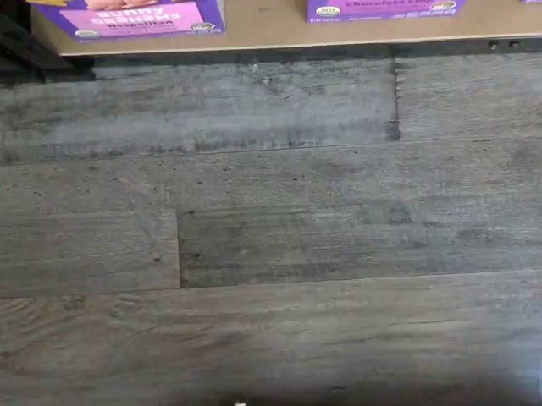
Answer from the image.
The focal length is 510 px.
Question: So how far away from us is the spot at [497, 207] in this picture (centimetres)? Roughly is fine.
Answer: 53

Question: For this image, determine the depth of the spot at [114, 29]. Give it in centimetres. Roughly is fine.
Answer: 44

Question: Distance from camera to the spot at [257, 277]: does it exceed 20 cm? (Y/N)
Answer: Y

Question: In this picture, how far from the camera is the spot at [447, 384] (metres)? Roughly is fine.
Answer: 0.53

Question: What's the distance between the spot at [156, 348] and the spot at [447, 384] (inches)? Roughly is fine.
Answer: 12

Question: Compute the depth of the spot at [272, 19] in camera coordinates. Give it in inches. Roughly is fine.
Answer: 19

